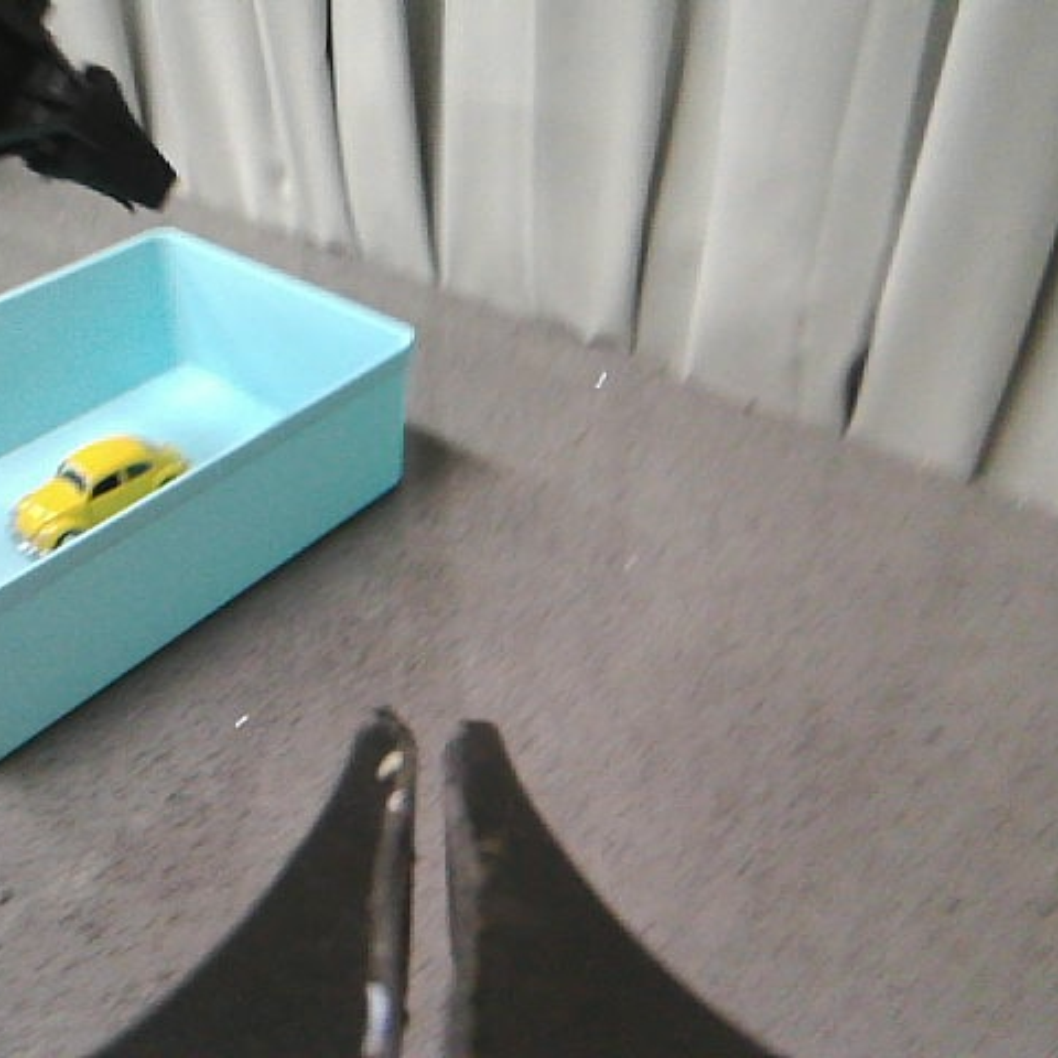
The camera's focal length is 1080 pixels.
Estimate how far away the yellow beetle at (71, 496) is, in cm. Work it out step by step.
True size ≈ 9.7 cm
Edges: (11, 532), (157, 446)
Size in the image = sqrt((157 - 11)^2 + (532 - 446)^2) = 169 px
Distance = focal length * true size / size in the image = 1080 * 9.7 / 169 = 62.0 cm
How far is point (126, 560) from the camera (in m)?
0.51
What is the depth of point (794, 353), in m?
0.68
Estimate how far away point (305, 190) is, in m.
0.91
